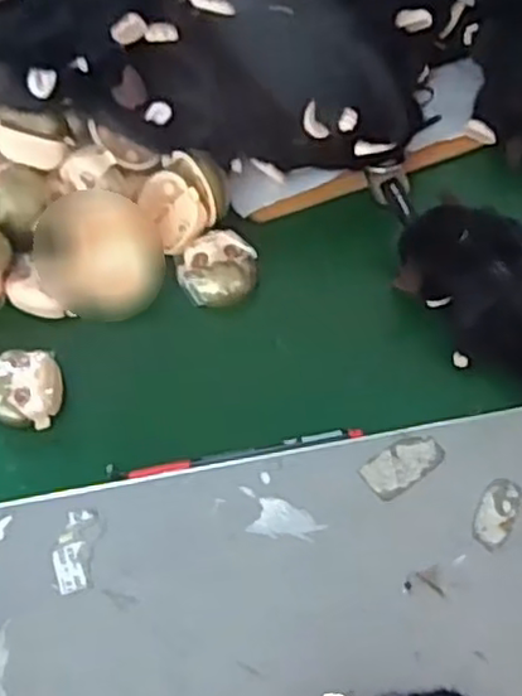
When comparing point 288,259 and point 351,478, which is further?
point 288,259

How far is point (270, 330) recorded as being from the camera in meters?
0.526

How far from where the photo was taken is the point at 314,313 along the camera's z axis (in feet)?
1.732

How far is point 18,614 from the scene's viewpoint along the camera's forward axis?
41.2 centimetres

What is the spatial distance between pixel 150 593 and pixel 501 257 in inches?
11.12

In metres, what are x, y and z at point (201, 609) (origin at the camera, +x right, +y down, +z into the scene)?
(-0.033, 0.145, 0.410)

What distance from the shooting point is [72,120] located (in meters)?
0.548

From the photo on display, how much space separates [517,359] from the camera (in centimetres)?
47.2

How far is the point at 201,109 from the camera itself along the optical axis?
536 mm

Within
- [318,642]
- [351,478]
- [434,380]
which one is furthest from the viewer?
[434,380]

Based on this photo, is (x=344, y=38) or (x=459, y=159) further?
(x=459, y=159)

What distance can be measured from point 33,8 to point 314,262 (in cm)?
21.2

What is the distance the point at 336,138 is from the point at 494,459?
22.6 cm

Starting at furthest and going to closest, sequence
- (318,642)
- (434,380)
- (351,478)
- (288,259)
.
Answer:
1. (288,259)
2. (434,380)
3. (351,478)
4. (318,642)

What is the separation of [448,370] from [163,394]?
0.186m

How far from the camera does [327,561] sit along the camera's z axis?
415 millimetres

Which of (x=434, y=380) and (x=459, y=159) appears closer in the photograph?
(x=434, y=380)

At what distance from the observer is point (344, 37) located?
504mm

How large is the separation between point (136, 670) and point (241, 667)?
0.056 metres

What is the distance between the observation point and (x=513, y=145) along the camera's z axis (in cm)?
55.1

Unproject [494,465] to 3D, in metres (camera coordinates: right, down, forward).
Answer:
(0.138, 0.070, 0.435)

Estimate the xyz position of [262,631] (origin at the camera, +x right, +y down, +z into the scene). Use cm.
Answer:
(0.1, 15.6, 40.2)

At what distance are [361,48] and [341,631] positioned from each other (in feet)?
1.136
